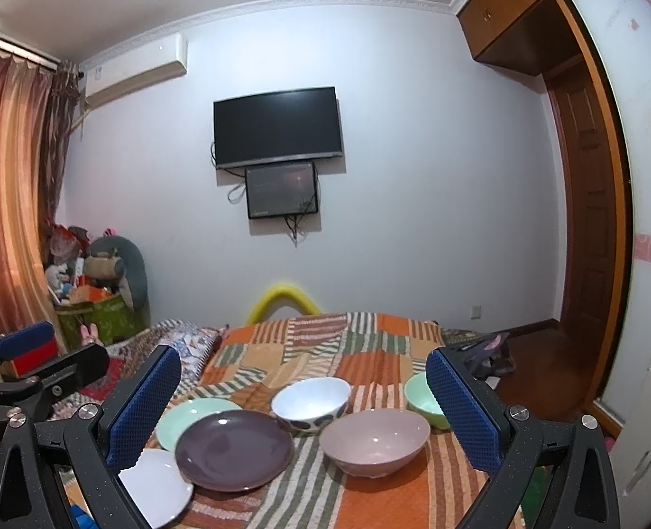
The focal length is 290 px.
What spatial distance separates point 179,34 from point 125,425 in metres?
2.199

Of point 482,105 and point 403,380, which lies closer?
point 403,380

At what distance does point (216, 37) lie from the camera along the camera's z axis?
1.444m

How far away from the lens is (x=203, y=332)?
0.981 metres

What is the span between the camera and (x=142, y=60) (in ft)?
4.324

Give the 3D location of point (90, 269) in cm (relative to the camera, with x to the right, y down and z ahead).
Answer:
(-148.4, 2.8, 142.6)

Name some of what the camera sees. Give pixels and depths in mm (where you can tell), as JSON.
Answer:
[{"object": "white plate", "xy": [157, 486], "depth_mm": 297}, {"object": "pink bowl", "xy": [375, 439], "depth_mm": 396}, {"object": "green bowl", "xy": [421, 401]}, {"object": "dark purple plate", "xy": [234, 453], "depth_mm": 384}, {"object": "pale green plate", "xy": [189, 417]}]

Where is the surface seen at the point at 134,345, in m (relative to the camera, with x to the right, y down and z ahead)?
(-0.711, 0.304, 0.899)

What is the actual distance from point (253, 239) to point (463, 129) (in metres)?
1.523

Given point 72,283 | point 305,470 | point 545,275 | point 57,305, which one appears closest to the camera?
point 305,470

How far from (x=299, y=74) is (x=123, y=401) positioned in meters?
1.902

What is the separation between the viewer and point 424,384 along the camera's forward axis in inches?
19.68

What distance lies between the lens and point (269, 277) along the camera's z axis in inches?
67.35

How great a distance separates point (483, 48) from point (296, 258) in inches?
76.47

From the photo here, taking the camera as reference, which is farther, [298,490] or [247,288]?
[247,288]

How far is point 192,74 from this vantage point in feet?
4.872

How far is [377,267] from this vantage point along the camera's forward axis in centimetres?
173.0

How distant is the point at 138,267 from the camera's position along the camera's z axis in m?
1.565
